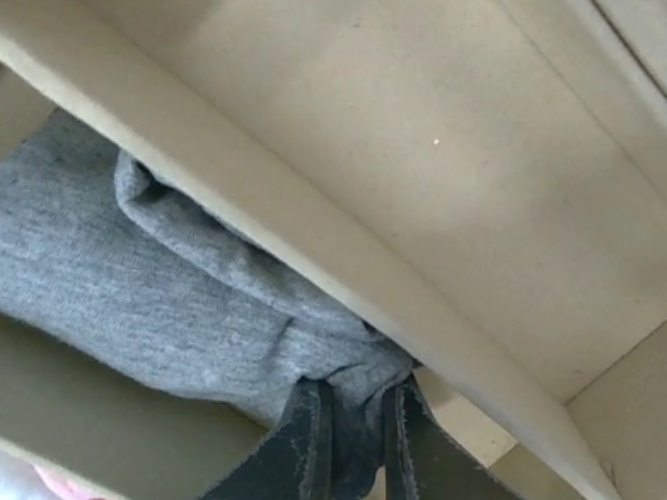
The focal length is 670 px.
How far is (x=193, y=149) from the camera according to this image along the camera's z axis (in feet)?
0.36

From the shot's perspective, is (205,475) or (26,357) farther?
(26,357)

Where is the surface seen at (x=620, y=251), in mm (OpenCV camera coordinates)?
(72, 0, 164)

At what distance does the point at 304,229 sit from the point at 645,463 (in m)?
0.10

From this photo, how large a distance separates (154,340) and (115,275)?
13 mm

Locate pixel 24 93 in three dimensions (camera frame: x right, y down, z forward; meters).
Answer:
(-0.060, -0.030, 0.134)

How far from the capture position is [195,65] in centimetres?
13.4

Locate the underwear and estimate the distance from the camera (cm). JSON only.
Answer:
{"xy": [137, 296], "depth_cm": 11.7}

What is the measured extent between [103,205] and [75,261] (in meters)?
0.01

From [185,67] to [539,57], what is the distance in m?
0.07

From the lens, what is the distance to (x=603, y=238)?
0.16 metres

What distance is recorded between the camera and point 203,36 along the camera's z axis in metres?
0.13

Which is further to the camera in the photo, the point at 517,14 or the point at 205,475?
the point at 517,14

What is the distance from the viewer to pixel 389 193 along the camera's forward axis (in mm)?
150

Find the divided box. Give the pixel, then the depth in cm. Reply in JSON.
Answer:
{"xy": [393, 99], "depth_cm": 14.1}

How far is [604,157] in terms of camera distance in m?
0.15

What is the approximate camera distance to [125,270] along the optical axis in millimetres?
116

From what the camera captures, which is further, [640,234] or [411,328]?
[640,234]

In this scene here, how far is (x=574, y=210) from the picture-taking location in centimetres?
15.7
